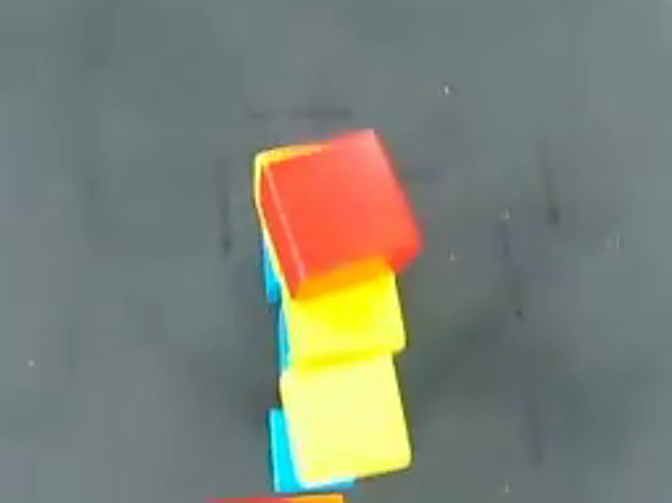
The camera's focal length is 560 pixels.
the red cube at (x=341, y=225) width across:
33 mm.
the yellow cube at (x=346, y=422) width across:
31 mm.
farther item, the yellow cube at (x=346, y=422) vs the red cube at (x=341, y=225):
The yellow cube.
